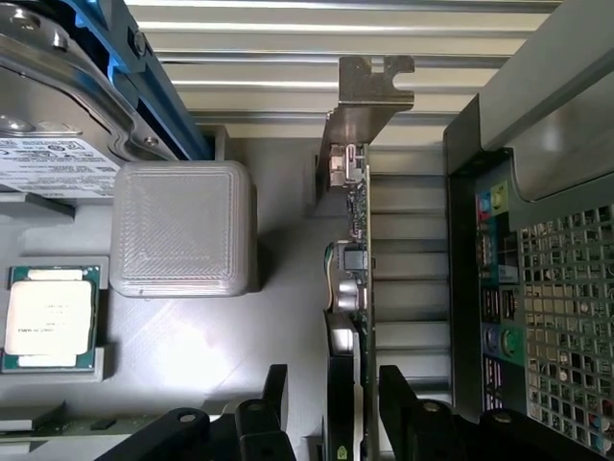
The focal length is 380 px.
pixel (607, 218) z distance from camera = 120 mm
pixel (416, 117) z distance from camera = 236 mm
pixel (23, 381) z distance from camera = 194 mm
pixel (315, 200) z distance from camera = 217 mm
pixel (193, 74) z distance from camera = 238 mm
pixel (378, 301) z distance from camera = 219 mm
